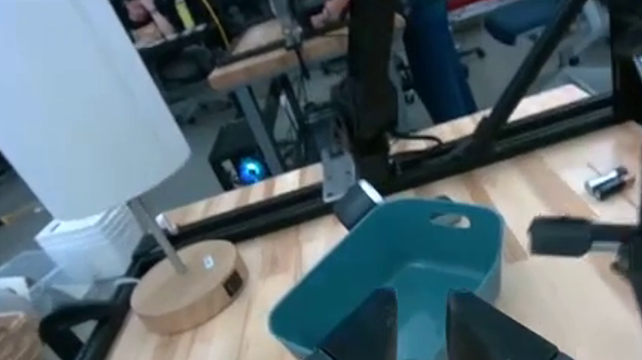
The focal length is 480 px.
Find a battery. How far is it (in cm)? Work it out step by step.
Location: (609, 183)
Endpoints: (588, 194), (628, 174)
Span in the image = √((628 - 588)² + (194 - 174)²) = 45 px
Actual span ≈ 5.0 cm
Depth = focal length × actual span / span in the image = 480 × 5.0 / 45 = 53.3 cm
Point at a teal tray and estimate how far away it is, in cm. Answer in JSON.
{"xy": [405, 252], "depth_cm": 51.6}
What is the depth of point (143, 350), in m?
0.55
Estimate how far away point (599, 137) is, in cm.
63.9
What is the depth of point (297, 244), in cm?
63.9
